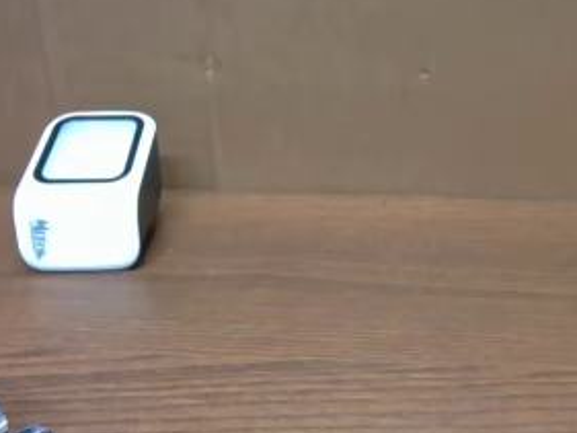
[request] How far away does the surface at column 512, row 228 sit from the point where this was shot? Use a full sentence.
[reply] From the look of it, the surface at column 512, row 228 is 56 cm from the camera.
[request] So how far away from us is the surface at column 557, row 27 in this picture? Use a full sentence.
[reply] The camera is separated from the surface at column 557, row 27 by 55 cm.
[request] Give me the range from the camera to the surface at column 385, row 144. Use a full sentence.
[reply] Along the camera's viewing axis, the surface at column 385, row 144 is 62 cm out.
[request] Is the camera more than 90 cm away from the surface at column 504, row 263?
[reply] No.
